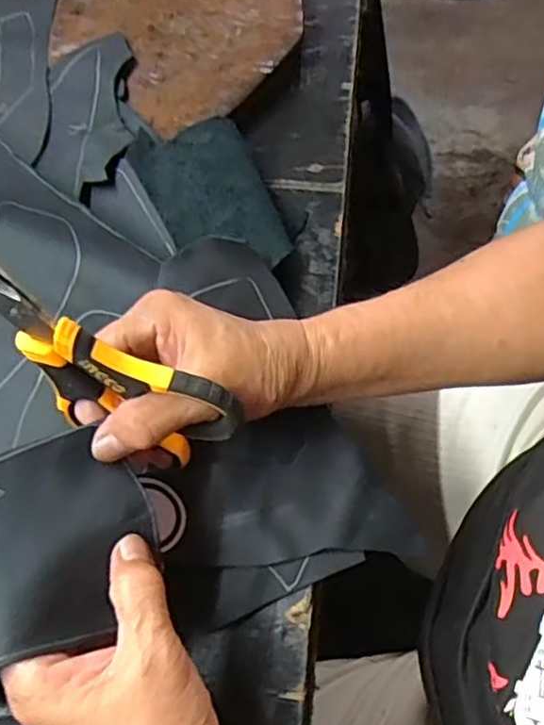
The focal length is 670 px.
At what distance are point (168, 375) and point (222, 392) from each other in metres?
0.03

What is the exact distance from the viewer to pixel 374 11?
871mm

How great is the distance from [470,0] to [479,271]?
1.44 m

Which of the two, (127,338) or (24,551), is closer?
(24,551)

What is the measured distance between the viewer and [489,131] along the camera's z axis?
4.530 feet

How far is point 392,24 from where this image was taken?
4.940 ft

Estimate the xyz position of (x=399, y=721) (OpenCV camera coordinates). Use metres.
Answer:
(0.086, 0.242, 0.432)

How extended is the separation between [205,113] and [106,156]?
0.242 ft

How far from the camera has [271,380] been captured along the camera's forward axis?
325 mm

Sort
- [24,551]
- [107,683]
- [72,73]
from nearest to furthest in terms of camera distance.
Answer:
[107,683]
[24,551]
[72,73]

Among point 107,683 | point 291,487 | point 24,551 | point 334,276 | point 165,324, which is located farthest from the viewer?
point 334,276

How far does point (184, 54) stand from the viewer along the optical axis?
1.592ft

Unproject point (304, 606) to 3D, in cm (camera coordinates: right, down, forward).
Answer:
(1.7, 12.4, 33.2)

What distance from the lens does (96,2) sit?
0.51 metres

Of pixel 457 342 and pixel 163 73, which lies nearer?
pixel 457 342

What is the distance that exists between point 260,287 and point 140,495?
0.14 meters

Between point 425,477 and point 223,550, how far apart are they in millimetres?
205

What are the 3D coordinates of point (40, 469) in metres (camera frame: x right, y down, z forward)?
(-0.103, 0.049, 0.306)

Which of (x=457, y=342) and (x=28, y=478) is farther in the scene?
(x=457, y=342)

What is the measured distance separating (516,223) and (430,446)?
0.26 m

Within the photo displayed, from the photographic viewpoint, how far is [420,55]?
1.48 metres

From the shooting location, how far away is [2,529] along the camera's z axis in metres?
0.29

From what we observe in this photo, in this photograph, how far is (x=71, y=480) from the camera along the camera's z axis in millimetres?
308
